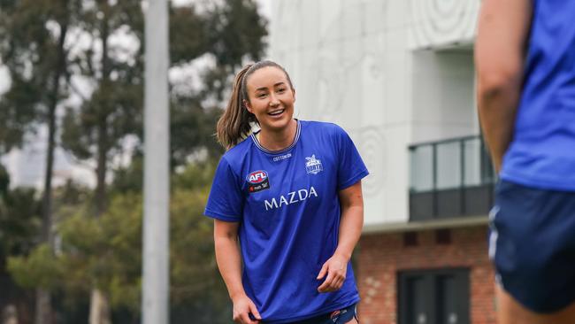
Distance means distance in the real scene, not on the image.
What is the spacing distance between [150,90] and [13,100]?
138 feet

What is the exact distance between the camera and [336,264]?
7.36 m

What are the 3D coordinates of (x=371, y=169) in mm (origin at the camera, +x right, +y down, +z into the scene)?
(1714, 153, 41267)

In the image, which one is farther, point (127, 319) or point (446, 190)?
point (127, 319)

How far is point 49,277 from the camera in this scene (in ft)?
203

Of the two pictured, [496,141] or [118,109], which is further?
[118,109]

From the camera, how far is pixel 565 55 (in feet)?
12.7

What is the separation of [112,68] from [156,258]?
4173 centimetres

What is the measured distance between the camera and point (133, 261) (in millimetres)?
57115

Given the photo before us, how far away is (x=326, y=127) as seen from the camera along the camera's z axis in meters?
7.80

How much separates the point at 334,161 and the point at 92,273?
51601 millimetres

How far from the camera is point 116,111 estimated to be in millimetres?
67143

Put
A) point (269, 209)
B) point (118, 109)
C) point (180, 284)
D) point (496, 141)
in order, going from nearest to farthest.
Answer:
point (496, 141) < point (269, 209) < point (180, 284) < point (118, 109)

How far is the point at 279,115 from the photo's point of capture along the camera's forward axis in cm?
760

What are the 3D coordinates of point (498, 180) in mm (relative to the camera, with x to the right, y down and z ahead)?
(406, 35, 3916)

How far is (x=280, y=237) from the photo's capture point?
7510 mm

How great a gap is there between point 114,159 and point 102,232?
1154 cm

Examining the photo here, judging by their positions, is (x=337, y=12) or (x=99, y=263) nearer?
(x=337, y=12)

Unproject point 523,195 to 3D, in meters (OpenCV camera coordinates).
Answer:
(0.44, 0.06, 3.82)

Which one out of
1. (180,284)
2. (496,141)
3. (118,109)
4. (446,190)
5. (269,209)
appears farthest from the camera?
(118,109)

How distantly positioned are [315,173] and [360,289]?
3796 centimetres

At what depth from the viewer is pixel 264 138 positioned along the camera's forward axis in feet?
25.3

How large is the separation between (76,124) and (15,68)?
321 cm
